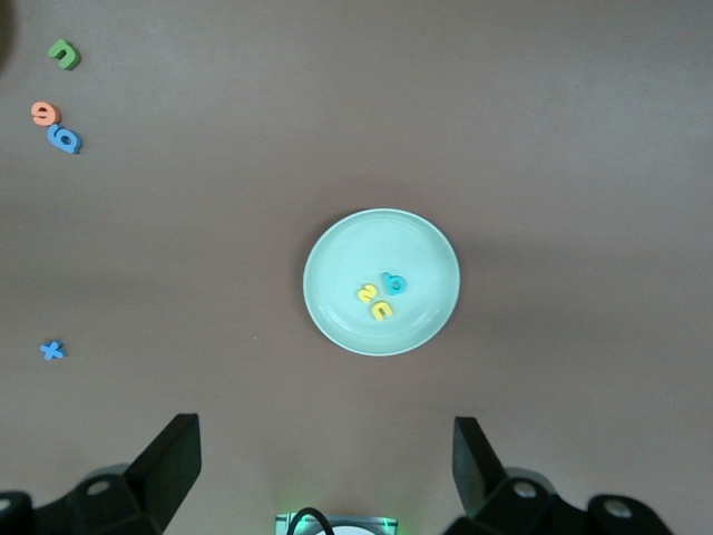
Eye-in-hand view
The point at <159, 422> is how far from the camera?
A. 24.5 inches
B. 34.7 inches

A

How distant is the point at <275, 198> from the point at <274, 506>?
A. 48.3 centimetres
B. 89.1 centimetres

A

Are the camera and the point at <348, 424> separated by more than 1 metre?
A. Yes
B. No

B

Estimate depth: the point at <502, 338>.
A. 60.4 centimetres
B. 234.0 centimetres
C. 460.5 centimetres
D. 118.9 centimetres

A

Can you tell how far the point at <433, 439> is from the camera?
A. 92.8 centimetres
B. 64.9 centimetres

B

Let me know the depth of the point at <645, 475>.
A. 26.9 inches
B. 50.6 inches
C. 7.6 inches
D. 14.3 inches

A

